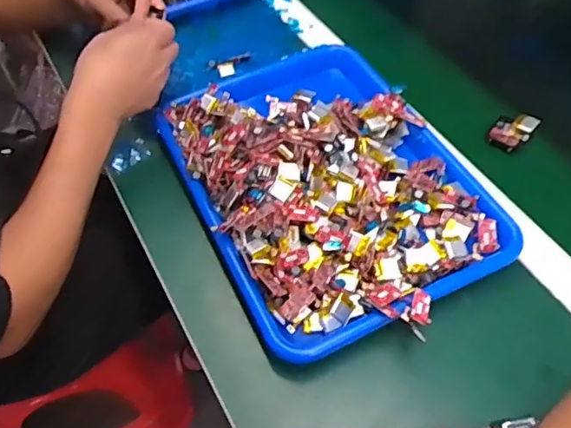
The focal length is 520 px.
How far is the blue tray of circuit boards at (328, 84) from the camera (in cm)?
51.4
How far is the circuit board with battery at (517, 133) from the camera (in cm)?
57.5
